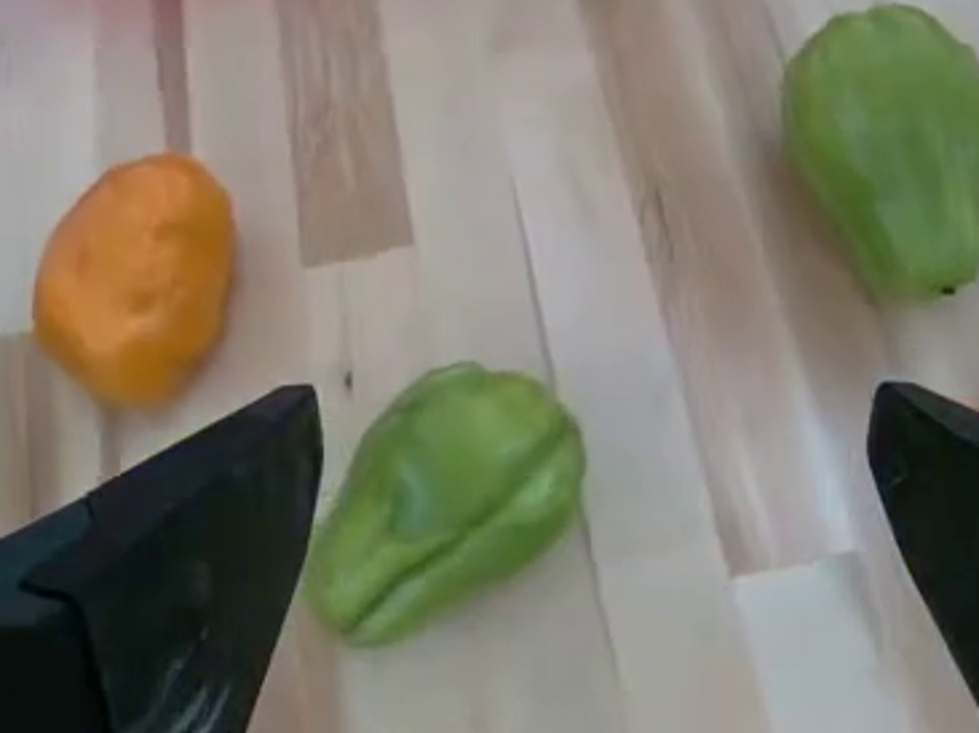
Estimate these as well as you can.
(1) Suppose the orange fruit located at (135,274) is dragged straight away from the green squash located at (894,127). Which way does it move in the camera's view, right or left?
[a] left
[b] right
Solution: [a] left
(2) If the orange fruit located at (135,274) and the green squash traded places in a tray, with the green squash moving to where the orange fruit located at (135,274) is, which way in the image would the green squash move, left or right?
[a] left
[b] right
Solution: [a] left
(3) If a printer prints this photo starting from its top edge, which of the green squash or the orange fruit located at (135,274) gets printed first?
[a] the green squash
[b] the orange fruit
Solution: [a] the green squash
(4) If you index the photo as a matrix with rows counted from the top, does the orange fruit located at (135,274) sit in an earlier row than the green squash?
[a] no
[b] yes
Solution: [a] no
